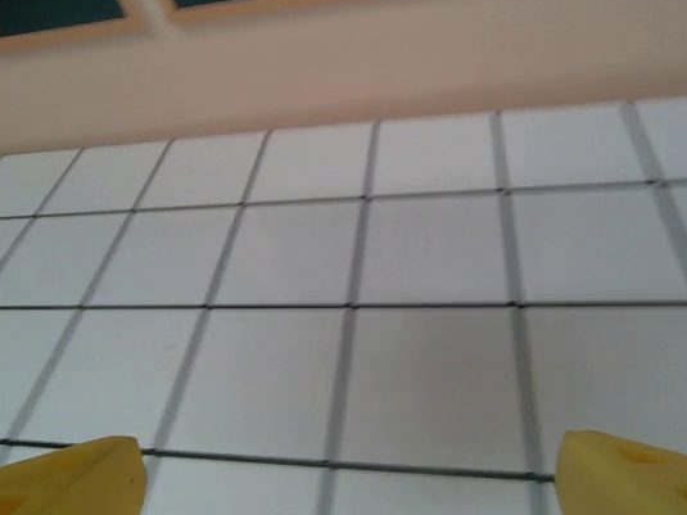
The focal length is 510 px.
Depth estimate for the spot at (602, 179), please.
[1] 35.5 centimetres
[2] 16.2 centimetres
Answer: [1] 35.5 centimetres
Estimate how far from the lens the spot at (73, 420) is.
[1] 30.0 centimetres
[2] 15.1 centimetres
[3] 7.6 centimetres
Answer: [1] 30.0 centimetres
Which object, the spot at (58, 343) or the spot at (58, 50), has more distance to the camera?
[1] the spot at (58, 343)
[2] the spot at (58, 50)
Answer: [2] the spot at (58, 50)
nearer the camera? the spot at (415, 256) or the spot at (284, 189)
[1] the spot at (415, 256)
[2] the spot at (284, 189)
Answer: [1] the spot at (415, 256)
